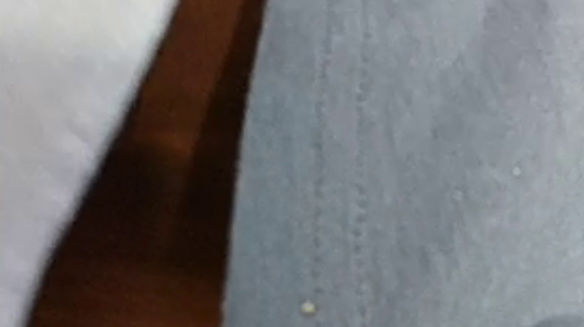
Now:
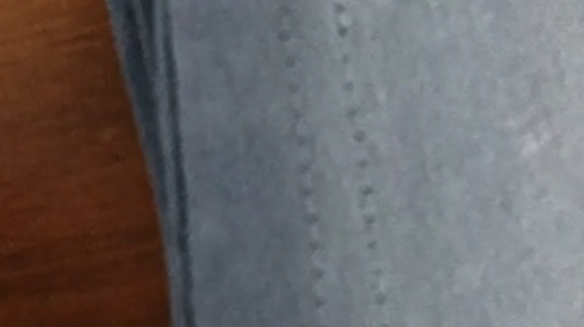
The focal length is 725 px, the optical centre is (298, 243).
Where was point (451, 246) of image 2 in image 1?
out of view
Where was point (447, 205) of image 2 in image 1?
out of view
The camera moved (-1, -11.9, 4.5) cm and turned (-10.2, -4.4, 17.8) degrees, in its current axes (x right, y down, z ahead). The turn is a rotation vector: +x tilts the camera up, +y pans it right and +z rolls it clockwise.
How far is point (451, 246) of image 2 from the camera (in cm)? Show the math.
Match in image 1: out of view, so can't triangulate
Depth: about 8.6 cm
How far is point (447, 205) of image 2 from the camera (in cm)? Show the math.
Match in image 1: out of view, so can't triangulate
Depth: about 8.5 cm
